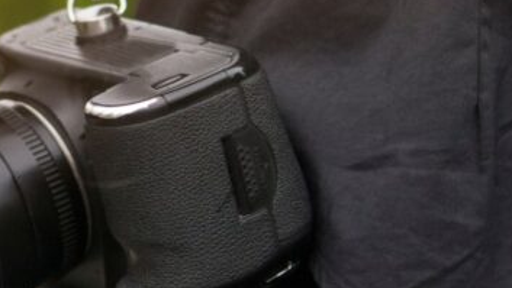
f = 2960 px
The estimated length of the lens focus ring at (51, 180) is 6.9 centimeters.
